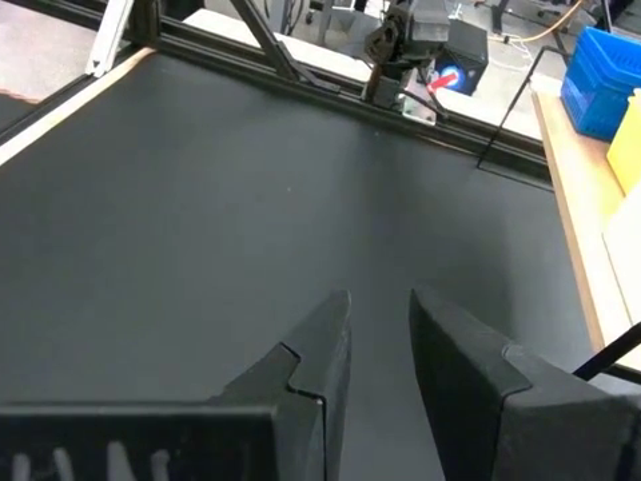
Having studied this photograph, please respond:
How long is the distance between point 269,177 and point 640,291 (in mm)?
374

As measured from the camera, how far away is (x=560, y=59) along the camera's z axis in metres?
3.35

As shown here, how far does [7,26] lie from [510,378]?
77.3 cm

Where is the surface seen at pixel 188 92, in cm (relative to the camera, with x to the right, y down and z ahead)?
(-17.4, -19.7, 59.1)

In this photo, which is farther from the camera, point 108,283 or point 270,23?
point 270,23

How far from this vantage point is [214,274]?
1.317 ft

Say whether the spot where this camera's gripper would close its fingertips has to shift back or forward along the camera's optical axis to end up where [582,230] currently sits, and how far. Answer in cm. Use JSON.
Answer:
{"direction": "forward", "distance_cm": 20.4}

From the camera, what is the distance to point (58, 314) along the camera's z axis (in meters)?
0.35

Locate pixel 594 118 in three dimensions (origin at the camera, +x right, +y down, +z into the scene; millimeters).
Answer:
(269, -120, 407)

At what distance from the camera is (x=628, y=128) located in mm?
353

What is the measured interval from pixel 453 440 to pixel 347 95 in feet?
2.01

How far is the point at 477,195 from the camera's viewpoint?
56.1 cm

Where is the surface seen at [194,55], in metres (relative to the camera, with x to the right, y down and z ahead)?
(-0.182, -0.268, 0.641)

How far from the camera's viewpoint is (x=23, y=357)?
12.71 inches

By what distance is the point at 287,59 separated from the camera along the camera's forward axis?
2.031 ft

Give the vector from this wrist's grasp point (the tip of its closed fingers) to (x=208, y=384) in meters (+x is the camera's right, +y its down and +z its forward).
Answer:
(-0.101, 0.090, 0.225)

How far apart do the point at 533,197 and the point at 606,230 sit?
0.29 metres

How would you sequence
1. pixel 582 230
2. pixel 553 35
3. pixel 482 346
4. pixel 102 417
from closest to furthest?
pixel 102 417 < pixel 482 346 < pixel 582 230 < pixel 553 35

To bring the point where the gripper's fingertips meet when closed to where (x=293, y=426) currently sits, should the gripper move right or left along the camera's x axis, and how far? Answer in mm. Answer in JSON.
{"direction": "left", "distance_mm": 20}

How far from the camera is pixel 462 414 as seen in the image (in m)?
0.07

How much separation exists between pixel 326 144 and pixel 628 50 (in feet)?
1.16

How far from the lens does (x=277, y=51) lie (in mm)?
612

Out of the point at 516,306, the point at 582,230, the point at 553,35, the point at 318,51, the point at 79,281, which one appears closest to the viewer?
the point at 582,230

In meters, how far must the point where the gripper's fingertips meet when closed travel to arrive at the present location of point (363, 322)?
0.29

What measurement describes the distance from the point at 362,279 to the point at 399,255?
58 mm

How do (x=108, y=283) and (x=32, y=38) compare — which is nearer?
(x=108, y=283)
